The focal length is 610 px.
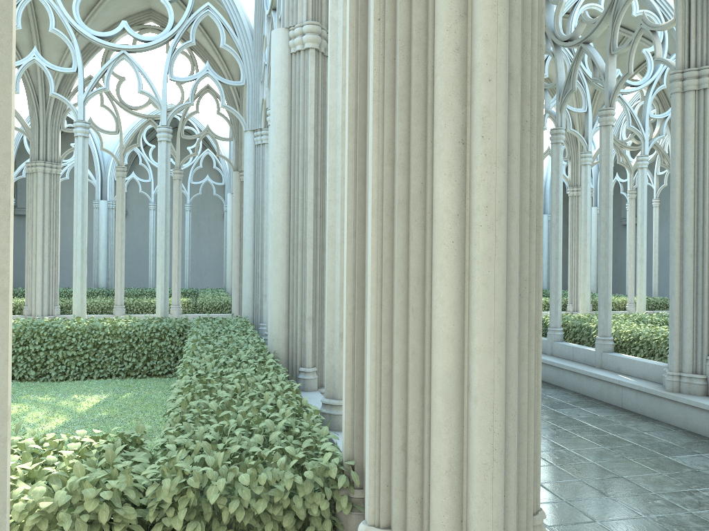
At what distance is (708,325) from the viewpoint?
6.91 metres

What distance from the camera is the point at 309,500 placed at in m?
2.59

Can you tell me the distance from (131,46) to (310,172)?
5910mm

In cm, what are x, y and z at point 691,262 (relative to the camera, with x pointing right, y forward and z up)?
(384, 700, 4)

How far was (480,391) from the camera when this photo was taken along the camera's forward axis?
2061mm

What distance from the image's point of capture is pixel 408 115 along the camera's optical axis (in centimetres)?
222

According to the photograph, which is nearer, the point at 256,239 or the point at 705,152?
the point at 705,152

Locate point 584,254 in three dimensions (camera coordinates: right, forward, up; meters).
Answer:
(4.49, 12.01, 0.22)

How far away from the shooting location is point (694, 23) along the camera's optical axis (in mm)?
7061

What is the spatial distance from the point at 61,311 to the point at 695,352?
1312 cm

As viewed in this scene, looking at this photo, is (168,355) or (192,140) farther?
(192,140)

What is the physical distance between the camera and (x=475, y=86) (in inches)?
82.2

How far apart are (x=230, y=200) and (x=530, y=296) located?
17796mm

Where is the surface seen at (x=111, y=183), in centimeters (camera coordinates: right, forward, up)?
(-881, 2223, 297)

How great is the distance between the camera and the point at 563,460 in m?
5.63

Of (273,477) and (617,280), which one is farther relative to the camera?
(617,280)

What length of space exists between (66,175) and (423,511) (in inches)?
896

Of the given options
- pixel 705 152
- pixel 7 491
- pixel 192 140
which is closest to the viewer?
pixel 7 491

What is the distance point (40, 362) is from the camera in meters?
8.87

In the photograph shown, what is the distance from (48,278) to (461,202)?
13.9 meters

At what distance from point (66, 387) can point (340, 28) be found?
6.45 meters

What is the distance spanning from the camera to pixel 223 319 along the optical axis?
9761 mm

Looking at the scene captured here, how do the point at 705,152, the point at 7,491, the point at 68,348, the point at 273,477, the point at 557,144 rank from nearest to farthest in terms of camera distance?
the point at 7,491, the point at 273,477, the point at 705,152, the point at 68,348, the point at 557,144
